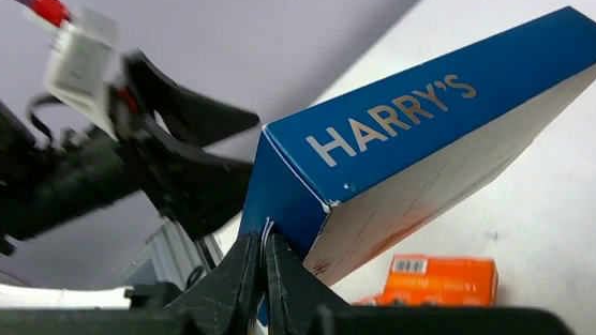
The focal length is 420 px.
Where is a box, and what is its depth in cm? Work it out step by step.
Position in the image: (419, 278)
Edges: (386, 280), (497, 280)
Apparent span = 497 - 386 = 111 px
Actual span ≈ 10.3 cm
Distance from the camera = focal length · actual span / apparent span = 420 · 10.3 / 111 = 39.0 cm
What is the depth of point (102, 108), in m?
0.261
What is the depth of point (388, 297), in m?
0.426
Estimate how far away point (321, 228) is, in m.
0.113
